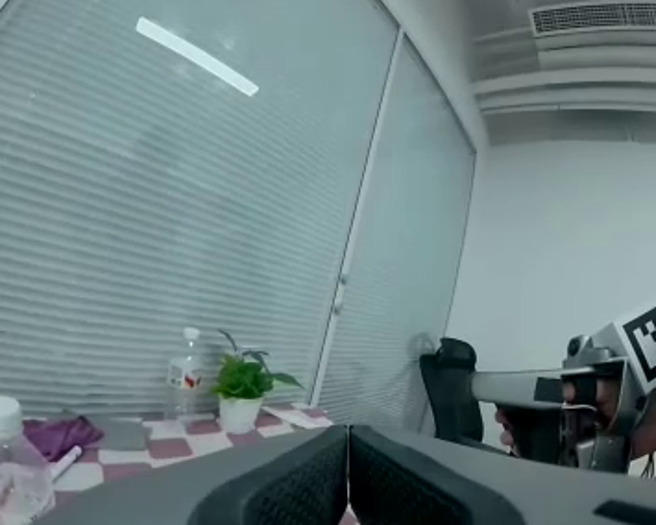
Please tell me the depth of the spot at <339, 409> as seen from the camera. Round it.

Around 102cm.

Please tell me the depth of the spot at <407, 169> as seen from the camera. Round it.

Around 125cm.

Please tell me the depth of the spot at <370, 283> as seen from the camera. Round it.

Around 110cm.

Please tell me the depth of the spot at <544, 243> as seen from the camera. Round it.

Around 152cm.

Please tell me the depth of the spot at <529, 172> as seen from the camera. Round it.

Around 169cm.

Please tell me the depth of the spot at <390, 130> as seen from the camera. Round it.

Around 114cm.

